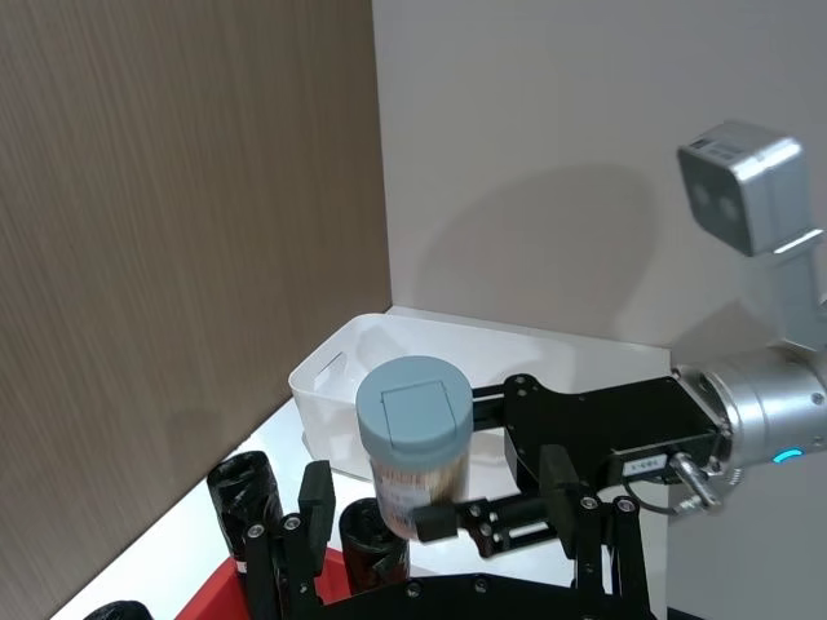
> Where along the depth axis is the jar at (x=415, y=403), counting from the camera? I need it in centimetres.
21.8 cm
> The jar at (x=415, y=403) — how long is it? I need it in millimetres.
86 mm
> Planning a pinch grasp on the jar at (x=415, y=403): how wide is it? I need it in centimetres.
4.4 cm
